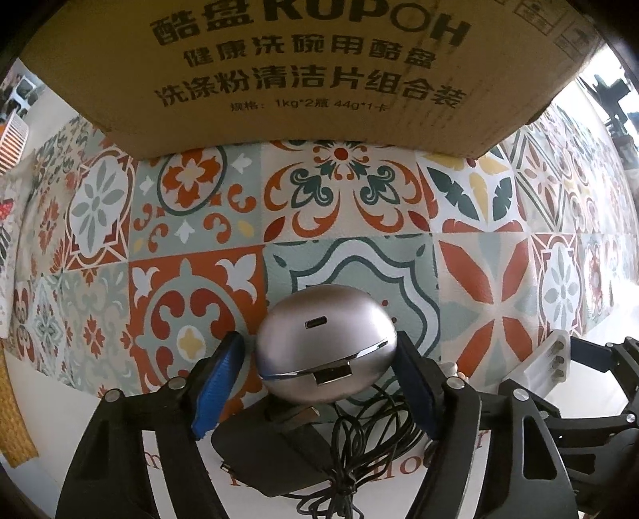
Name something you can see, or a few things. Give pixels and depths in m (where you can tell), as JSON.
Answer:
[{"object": "silver egg-shaped case", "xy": [326, 343], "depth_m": 0.092}, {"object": "white basket", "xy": [12, 140]}, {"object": "black adapter", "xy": [272, 451], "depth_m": 0.087}, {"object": "large KUPOH cardboard box", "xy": [312, 72], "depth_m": 0.070}, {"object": "coiled cable", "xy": [372, 431]}]

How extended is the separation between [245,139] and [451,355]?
168mm

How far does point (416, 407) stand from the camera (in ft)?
0.245

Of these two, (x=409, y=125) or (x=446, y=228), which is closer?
(x=409, y=125)

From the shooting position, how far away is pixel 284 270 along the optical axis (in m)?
0.121

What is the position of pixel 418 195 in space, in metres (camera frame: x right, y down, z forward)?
(0.057, -0.043, 0.126)

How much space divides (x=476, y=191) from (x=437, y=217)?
39 millimetres

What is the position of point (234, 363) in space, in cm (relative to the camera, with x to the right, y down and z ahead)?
(-3.7, 4.2, 10.1)

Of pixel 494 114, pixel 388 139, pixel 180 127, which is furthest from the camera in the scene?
pixel 388 139

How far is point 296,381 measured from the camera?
0.090 m

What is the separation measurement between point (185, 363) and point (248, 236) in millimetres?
79

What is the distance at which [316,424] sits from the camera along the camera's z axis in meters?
0.115

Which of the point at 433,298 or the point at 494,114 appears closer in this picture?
the point at 494,114

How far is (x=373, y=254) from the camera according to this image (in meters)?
0.123

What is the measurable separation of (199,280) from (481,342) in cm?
16.6

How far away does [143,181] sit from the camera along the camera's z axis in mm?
125

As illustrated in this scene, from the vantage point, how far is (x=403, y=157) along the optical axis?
12.8 cm

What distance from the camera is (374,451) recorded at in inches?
3.68
